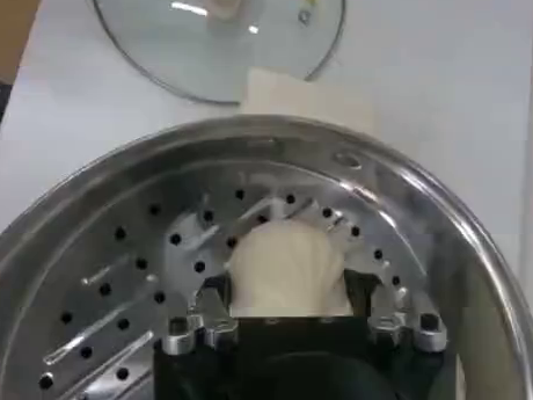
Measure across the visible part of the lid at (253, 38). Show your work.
True size ~ 24.8 cm
Edge pixels: (111, 38), (338, 38)
Apparent size = 338 - 111 = 227 px
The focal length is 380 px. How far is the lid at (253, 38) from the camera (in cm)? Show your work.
Distance = focal length * true size / apparent size = 380 * 24.8 / 227 = 41.5 cm
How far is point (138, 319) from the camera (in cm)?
22.5
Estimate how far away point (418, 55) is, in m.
0.465
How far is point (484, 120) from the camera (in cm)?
47.4
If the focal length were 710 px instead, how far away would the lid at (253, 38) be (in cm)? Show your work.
Distance = focal length * true size / apparent size = 710 * 24.8 / 227 = 77.6 cm
